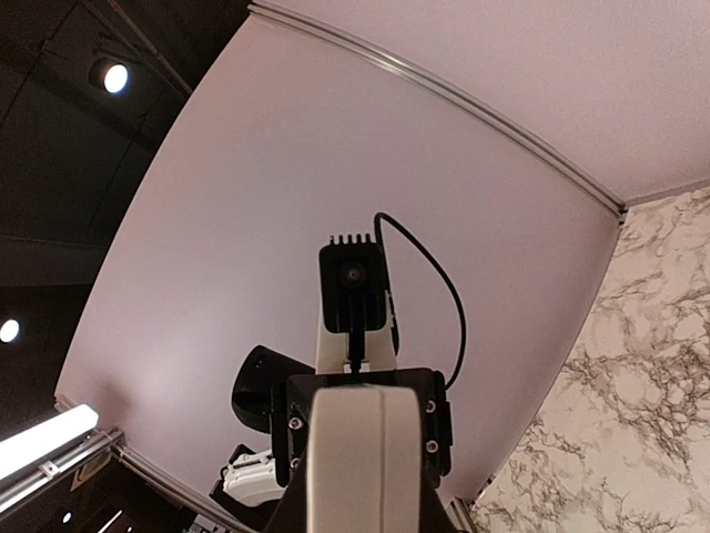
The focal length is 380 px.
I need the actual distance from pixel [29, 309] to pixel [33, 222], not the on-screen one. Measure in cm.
The segment joining pixel [29, 309] and pixel [33, 222] has a length of 73.0 cm.
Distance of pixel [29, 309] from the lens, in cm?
From the viewpoint of this photo, pixel [29, 309] is 233.9 cm away.
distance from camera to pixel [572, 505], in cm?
Measured from the camera, pixel [572, 505] is 40.3 cm away.
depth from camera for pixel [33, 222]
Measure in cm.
Along the camera's viewing axis, pixel [33, 222] is 217.6 cm out.
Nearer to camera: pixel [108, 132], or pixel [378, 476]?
Looking at pixel [108, 132] and pixel [378, 476], the camera sits closer to pixel [378, 476].
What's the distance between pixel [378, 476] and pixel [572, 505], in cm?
The estimated distance from pixel [572, 505] to pixel [378, 476] is 55.5 cm.
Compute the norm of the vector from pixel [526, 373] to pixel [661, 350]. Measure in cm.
distance from pixel [526, 373] to pixel [661, 350] is roughly 32.6 cm
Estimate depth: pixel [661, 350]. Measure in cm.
From the viewpoint of this photo, pixel [661, 350] is 40.5 cm away.
